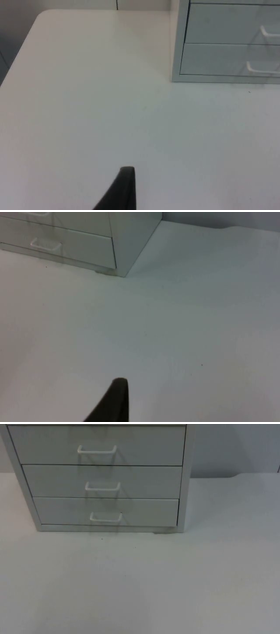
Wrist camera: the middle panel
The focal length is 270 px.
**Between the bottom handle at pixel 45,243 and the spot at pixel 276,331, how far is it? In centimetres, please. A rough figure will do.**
Approximately 51 cm.

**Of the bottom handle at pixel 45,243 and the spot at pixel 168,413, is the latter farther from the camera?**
nope

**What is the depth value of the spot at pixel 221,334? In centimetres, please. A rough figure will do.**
Roughly 49 cm.

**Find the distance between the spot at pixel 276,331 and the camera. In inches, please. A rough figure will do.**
It's 19 in away.

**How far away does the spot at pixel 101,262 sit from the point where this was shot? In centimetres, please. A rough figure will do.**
58 cm, roughly.

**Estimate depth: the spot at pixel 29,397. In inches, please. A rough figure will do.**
Depth: 16 in.

